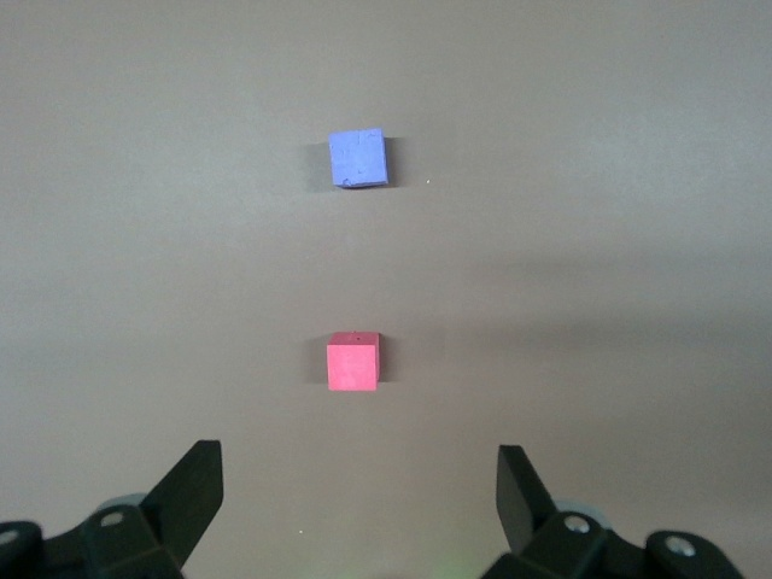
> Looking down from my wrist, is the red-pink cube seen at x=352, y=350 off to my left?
Yep
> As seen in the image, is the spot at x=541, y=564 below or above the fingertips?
Below
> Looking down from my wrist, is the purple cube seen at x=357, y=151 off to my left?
Yep
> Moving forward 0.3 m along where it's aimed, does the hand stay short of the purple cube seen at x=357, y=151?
Yep
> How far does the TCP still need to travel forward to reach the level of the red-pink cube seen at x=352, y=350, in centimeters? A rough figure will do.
41
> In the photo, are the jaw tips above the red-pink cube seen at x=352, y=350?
Nope
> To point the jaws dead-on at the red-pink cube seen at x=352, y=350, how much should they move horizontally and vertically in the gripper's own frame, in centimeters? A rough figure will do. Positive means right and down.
-4, 4
